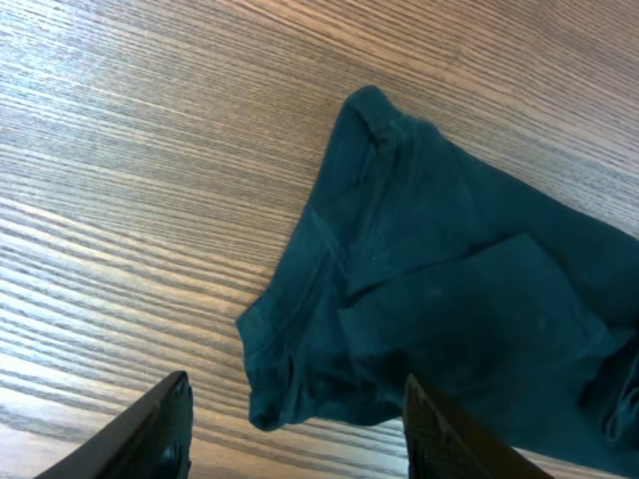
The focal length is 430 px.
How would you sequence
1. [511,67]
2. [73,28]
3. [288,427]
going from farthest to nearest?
1. [288,427]
2. [511,67]
3. [73,28]

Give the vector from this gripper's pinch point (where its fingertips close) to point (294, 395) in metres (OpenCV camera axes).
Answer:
(-0.010, 0.057, 0.155)

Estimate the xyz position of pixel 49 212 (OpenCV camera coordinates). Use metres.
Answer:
(-0.130, -0.013, 0.202)

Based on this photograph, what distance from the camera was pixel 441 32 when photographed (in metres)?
0.226

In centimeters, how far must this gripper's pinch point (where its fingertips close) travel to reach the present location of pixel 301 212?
14.4

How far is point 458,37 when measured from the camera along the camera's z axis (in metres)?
0.229

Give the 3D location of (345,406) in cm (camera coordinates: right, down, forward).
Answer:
(1.5, 10.0, 26.0)

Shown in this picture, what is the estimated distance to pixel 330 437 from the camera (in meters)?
0.268

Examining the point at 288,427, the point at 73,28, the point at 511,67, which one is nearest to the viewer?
the point at 73,28

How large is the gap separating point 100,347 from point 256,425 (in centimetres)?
9.9

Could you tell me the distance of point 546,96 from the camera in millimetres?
248

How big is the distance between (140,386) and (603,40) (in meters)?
0.323

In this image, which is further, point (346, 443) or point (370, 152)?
point (346, 443)

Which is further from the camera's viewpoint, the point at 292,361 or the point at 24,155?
the point at 292,361

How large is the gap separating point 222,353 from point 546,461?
24.3cm

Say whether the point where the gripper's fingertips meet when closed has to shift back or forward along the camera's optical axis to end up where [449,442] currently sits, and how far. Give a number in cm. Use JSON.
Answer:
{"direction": "back", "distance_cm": 2.6}

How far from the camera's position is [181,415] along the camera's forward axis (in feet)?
0.285

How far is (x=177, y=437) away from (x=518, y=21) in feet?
0.835

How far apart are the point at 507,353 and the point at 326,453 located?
13.0cm

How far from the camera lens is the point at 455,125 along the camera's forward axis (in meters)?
0.239

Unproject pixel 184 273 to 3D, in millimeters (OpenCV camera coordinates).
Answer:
(-71, 18, 224)

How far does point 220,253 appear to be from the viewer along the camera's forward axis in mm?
226

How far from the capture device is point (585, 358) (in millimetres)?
290

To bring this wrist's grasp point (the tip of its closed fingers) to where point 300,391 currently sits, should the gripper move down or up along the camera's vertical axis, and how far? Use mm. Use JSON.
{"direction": "down", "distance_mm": 54}

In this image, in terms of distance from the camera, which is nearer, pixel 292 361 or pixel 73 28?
pixel 73 28

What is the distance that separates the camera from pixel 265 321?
23.8 cm

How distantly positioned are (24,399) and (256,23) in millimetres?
227
